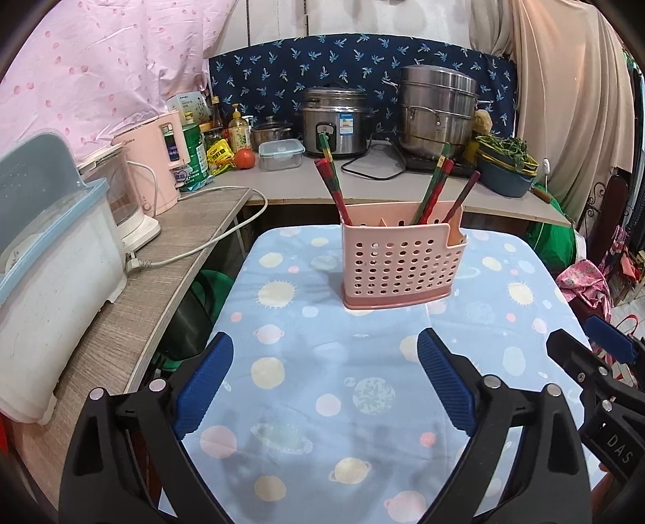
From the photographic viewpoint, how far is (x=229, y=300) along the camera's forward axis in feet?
1.316

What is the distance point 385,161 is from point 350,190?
11.98 inches

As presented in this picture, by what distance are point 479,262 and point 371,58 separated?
917 mm

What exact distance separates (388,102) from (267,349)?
1.076 metres

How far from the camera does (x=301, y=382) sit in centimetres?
28.3

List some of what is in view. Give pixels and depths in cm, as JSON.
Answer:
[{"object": "steel rice cooker", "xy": [337, 121], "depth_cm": 72.4}, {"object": "pink perforated plastic utensil holder", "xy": [397, 264], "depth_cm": 32.0}, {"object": "grey counter", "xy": [282, 186], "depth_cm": 66.0}, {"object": "stacked steel steamer pot", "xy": [437, 111], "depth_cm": 58.6}]

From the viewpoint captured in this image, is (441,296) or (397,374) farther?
(441,296)

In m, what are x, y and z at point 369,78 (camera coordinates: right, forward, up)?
(0.193, 0.830, 0.777)

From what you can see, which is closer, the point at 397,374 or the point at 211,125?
the point at 397,374

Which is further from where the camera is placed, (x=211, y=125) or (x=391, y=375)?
(x=211, y=125)

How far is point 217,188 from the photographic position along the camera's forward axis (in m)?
0.600

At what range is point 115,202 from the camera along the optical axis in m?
0.425

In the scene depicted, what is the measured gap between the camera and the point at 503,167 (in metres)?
0.570

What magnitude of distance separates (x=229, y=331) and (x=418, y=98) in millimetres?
795

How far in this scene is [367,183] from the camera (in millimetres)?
659

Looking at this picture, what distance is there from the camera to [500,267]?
1.365ft

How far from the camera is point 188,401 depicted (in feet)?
0.212

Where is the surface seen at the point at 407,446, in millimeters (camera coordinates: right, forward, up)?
(94, 208, -207)
